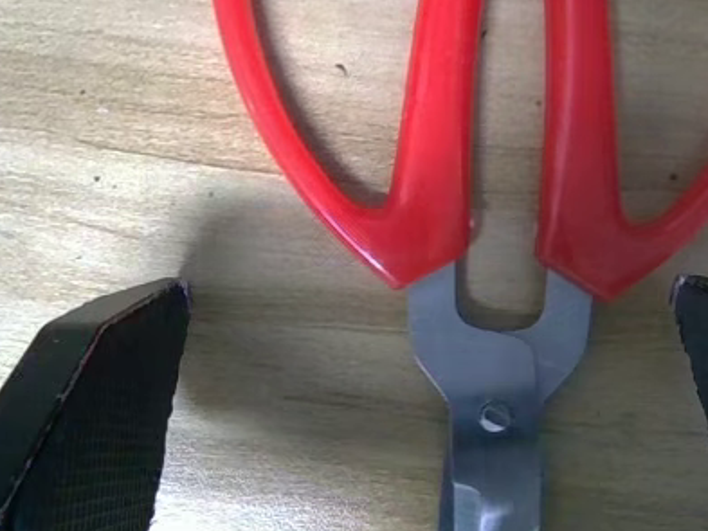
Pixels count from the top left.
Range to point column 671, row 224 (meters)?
0.098 m

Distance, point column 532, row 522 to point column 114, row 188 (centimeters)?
7.6 cm

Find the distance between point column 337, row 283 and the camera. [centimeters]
10.4 cm

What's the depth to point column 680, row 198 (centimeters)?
10.0 cm

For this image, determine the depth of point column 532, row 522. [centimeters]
9.5 cm

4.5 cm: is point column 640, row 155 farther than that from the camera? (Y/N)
Y

